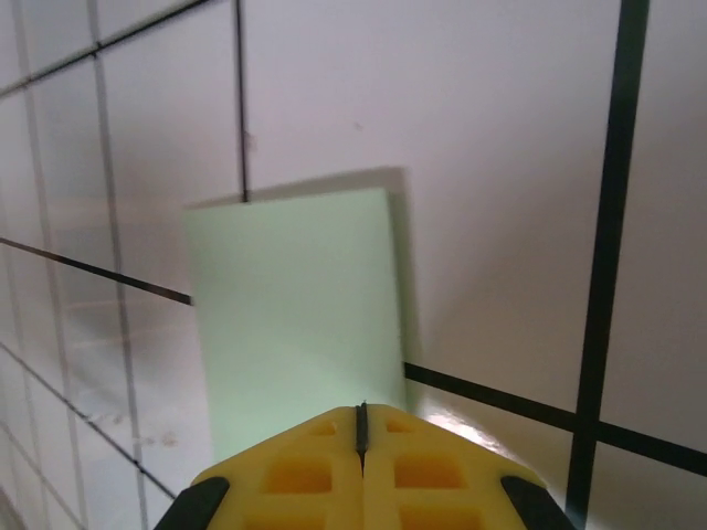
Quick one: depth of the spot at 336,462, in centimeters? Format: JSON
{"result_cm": 6.8}

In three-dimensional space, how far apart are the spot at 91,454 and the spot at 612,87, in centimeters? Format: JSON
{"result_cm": 32.6}

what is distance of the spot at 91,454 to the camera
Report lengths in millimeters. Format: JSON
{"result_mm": 274}

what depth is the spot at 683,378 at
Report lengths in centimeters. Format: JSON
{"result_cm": 7.0}

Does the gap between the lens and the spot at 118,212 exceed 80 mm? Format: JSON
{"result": true}

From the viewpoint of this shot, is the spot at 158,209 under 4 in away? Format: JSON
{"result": false}

